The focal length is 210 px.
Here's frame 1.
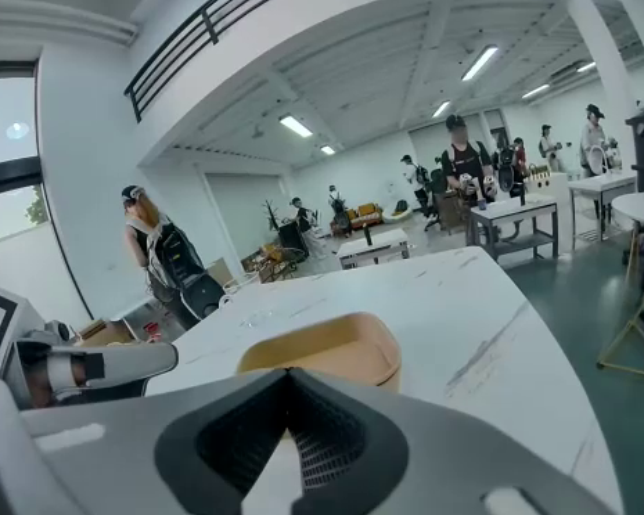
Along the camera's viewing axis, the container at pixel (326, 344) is 0.27 m out.
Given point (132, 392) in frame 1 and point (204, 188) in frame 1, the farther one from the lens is point (204, 188) in frame 1.
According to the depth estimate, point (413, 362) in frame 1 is 0.22 m from the camera.
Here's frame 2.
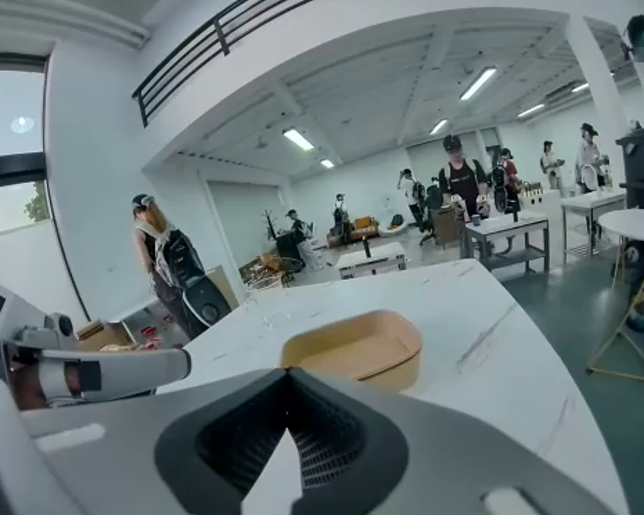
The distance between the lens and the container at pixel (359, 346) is 0.31 m.
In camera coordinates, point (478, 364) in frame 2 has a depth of 0.21 m.
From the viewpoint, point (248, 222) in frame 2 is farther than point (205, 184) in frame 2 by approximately 1.14 m.
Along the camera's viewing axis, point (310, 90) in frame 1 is 2.79 m out.
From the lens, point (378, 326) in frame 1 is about 0.23 m away.
